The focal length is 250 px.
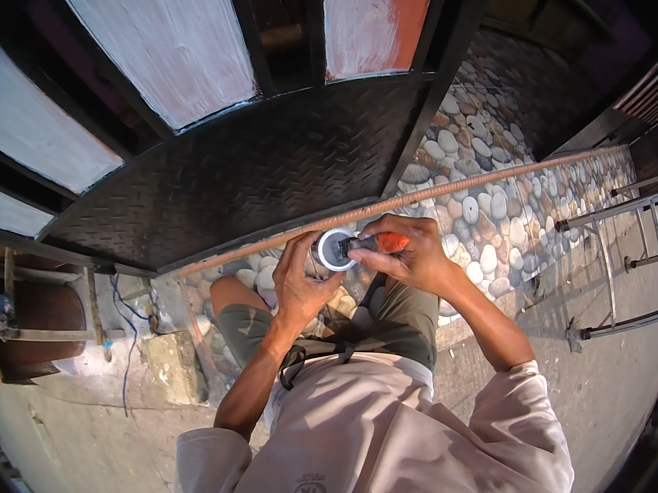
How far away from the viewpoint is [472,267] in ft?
2.357

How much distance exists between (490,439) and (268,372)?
31.0cm

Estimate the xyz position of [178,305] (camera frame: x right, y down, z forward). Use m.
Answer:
(-0.480, 0.188, 0.693)

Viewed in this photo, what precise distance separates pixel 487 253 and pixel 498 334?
1.803 feet

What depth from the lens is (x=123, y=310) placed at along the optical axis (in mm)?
756

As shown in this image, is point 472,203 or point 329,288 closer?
point 329,288

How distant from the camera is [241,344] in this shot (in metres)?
0.511

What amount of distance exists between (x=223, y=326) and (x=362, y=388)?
376mm

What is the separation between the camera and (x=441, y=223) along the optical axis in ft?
2.349

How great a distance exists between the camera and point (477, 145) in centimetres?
73.1

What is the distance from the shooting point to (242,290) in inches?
24.37

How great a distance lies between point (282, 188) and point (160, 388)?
77.3cm

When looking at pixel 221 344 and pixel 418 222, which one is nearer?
pixel 418 222

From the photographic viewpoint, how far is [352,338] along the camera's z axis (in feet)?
2.287

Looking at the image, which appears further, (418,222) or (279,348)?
(279,348)

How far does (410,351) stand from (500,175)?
68.8 centimetres

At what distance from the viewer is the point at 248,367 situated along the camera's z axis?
0.329 metres

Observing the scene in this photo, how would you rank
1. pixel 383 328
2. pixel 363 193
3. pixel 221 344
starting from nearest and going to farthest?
1. pixel 383 328
2. pixel 363 193
3. pixel 221 344

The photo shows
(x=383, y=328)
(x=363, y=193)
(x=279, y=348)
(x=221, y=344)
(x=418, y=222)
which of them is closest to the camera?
(x=418, y=222)

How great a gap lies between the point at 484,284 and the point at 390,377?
1.806 feet

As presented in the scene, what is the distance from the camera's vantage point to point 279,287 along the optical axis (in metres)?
0.334

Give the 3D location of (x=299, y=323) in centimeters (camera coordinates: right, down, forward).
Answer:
(-4.1, 10.6, 33.6)

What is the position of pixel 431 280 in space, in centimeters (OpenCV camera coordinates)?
(10.8, 3.5, 25.1)
